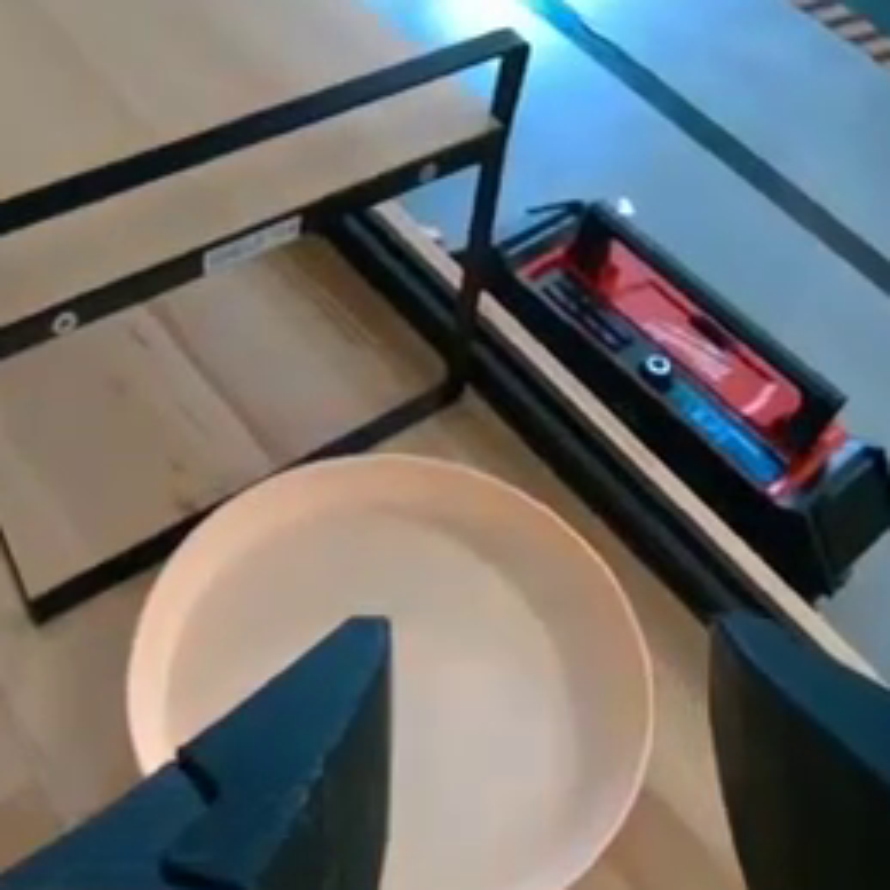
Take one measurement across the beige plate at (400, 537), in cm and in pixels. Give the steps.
Actual span ≈ 18.7 cm
Edge pixels: (197, 529), (610, 837)
Span in the image = √((610 − 197)² + (837 − 529)²) = 515 px
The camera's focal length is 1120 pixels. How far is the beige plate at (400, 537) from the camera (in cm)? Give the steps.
Distance from the camera = focal length × actual span / span in the image = 1120 × 18.7 / 515 = 40.7 cm
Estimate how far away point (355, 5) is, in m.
0.407
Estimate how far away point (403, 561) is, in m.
0.445
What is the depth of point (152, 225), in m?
0.329
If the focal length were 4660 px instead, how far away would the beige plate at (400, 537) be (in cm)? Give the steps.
Distance from the camera = focal length × actual span / span in the image = 4660 × 18.7 / 515 = 169.2 cm
